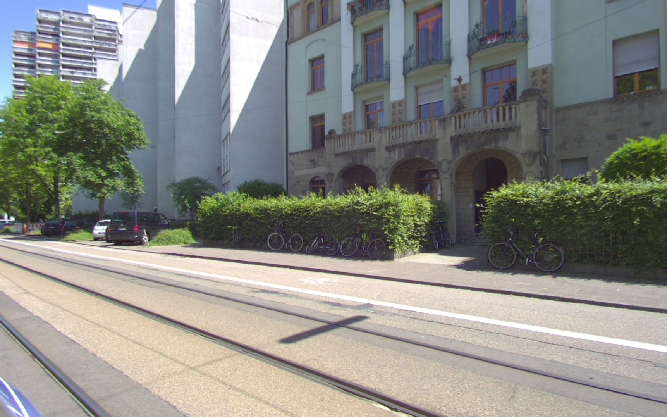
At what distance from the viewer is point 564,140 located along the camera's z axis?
14598 millimetres

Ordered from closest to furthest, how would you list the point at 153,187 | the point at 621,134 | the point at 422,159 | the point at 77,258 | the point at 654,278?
the point at 654,278 → the point at 621,134 → the point at 77,258 → the point at 422,159 → the point at 153,187

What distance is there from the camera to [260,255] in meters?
14.5

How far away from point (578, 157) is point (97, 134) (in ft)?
98.7

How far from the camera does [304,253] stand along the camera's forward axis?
14.3 meters

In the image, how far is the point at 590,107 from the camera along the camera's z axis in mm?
14050

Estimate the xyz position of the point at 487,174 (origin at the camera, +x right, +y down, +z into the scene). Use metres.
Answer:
(6.93, -1.48, 17.63)

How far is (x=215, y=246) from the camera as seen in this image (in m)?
19.1

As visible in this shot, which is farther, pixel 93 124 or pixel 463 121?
pixel 93 124

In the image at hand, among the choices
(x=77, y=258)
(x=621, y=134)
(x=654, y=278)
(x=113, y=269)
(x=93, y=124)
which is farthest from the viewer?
(x=93, y=124)

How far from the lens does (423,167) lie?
1802 cm

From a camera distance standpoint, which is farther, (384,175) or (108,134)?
(108,134)

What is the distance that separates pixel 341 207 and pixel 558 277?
23.5 ft

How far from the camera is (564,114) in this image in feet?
47.9

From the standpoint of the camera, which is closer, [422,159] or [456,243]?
[456,243]

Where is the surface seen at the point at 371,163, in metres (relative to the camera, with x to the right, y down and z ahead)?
(1.74, -2.00, 17.85)

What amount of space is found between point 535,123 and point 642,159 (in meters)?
4.49

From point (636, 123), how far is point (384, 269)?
1023cm

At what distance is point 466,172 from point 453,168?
1.39 meters

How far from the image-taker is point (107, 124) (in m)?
27.8

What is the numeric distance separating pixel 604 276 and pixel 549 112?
26.5ft

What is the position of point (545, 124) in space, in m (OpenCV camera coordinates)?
(7.77, -2.98, 14.35)

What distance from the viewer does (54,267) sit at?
37.7ft
